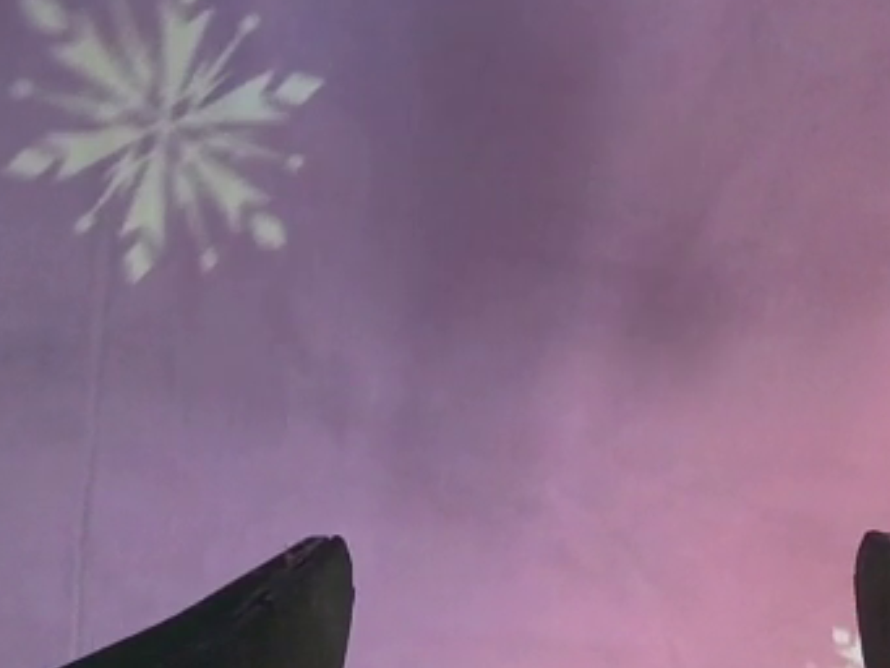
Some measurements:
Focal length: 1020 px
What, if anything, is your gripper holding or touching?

I don't see anything held between my gripper's fingers, and I can't tell whether they're touching the surface.

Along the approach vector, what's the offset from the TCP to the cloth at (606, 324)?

Looks like 4 centimeters.

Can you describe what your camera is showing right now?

I see a purple and pink surface, possibly fabric, with a pale snowflake design at the upper left, part of another pale design at the lower right, and my two dark gripper fingers at the bottom.

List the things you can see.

Purple-pink surface, pale snowflake design, part of another pale design, two dark gripper fingers

